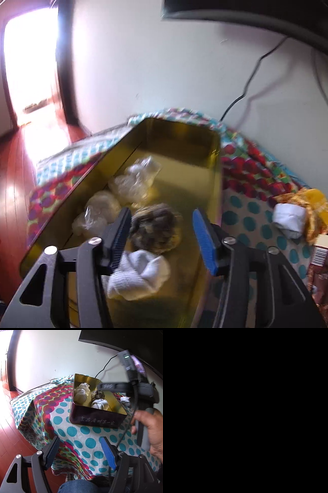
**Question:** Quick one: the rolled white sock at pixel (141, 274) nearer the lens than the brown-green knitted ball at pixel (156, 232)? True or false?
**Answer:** True

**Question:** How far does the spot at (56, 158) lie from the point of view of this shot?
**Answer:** ~500 mm

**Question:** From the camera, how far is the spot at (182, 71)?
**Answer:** ~438 mm

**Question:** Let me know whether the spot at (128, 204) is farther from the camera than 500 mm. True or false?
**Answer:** False

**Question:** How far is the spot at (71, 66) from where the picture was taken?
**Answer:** ~1226 mm

